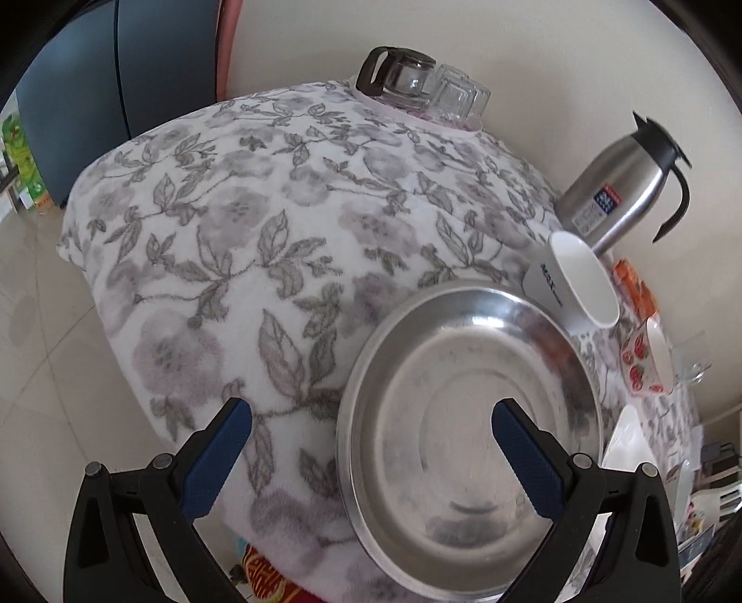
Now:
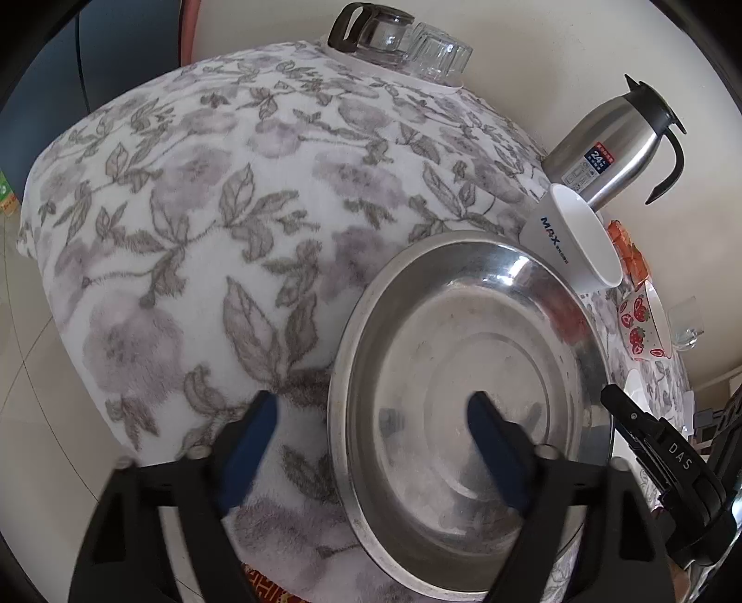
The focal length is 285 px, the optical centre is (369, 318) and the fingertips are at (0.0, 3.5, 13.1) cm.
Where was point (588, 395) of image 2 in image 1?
[578, 428]
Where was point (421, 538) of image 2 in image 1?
[408, 539]
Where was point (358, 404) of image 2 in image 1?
[363, 421]
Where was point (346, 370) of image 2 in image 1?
[354, 393]
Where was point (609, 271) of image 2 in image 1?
[603, 313]
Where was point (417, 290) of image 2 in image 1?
[421, 329]
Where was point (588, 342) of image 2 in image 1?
[580, 380]
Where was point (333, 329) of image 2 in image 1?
[348, 358]
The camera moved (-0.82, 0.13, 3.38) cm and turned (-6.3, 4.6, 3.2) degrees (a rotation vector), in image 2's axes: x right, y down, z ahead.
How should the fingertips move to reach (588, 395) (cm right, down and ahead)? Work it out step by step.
In image 1: (578, 428)
Lens distortion: large, but it mostly cancels out here
With the camera's turn undone = (578, 428) rotated by (6.3, -4.6, -3.2) degrees = (543, 379)
Parallax in x = 543 - 588 = -45 px
Pixels from centre = 543 - 369 = 174 px
Depth = (focal length * move right - pixels from centre * move ahead) / parallax = (285 * (-0.82) - 174 * 3.38) / (-45) = (-233.7 - 588.12) / (-45) = -821.82 / (-45) = 18.3 cm
Right of the camera ≈ 18.6 cm
Down from the camera ≈ 6.5 cm
Offset = (right, down, depth) - fingertips = (18.6, 6.5, 18.3) - (0.0, 3.5, 13.1) = (18.6, 3.0, 5.2) cm
Would the fingertips close on that exact spot? no
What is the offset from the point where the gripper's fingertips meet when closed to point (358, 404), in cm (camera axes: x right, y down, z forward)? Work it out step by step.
In image 1: (363, 421)
Lens distortion: too large to triangulate
Depth ≈ 13.4 cm
Right of the camera = (x - centre x) * depth / focal length = (358 - 369) * 13.4 / 285 = -0.5 cm
Down from the camera = (y - centre y) * depth / focal length = (404 - 318) * 13.4 / 285 = 4.0 cm
Offset = (right, down, depth) - fingertips = (-0.5, 4.0, 13.4) - (0.0, 3.5, 13.1) = (-0.5, 0.5, 0.3) cm
Would the fingertips close on that exact spot? yes
